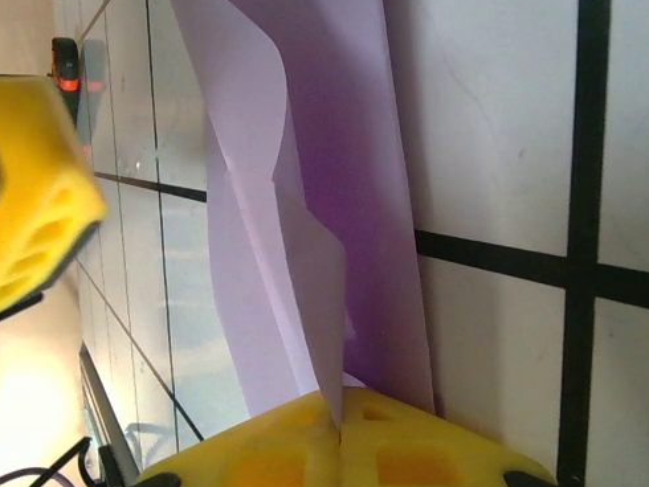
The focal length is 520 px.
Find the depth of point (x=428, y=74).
Roughly 3.1 inches.
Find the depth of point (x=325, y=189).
Roughly 4.1 inches.
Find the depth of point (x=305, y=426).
Roughly 3.0 inches.
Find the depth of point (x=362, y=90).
Roughly 3.5 inches.
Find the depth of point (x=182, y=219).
Roughly 8.1 inches.
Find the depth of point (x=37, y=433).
Roughly 26.4 inches.
